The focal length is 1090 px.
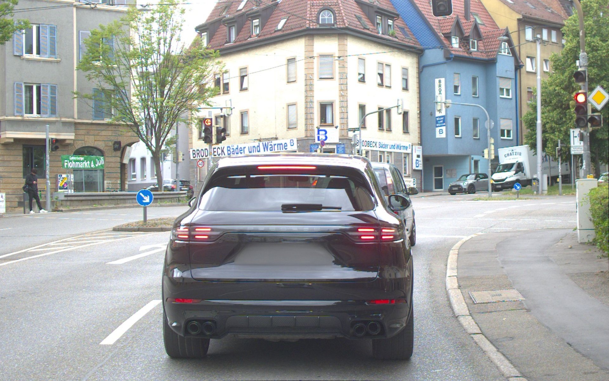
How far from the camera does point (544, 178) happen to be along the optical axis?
68.1m

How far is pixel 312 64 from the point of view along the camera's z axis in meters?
74.5

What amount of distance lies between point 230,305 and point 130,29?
1982 inches

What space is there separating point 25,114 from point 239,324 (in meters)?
52.7

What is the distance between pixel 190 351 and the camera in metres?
8.43

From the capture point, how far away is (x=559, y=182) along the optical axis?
7267 centimetres

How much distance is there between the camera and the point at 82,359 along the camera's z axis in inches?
345

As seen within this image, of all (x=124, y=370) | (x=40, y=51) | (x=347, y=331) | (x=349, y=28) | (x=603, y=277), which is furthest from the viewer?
(x=349, y=28)

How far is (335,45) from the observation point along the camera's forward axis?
74.1m

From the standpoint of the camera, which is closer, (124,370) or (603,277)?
(124,370)

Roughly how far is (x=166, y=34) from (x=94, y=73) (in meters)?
7.91

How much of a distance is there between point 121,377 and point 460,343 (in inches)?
124

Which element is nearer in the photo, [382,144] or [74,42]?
[74,42]

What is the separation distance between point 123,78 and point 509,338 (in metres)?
49.8

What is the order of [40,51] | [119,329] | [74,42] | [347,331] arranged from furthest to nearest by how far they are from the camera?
[40,51], [74,42], [119,329], [347,331]

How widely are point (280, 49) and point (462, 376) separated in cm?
7023

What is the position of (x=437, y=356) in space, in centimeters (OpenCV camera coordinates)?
(113, 141, 913)

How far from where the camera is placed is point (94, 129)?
202ft

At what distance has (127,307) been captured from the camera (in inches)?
467

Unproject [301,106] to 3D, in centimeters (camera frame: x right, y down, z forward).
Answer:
(-8, -552, 7566)

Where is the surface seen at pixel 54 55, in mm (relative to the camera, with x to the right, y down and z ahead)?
(-13558, -7124, 59441)

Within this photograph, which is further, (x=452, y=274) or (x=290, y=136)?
(x=290, y=136)

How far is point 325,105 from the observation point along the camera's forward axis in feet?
243
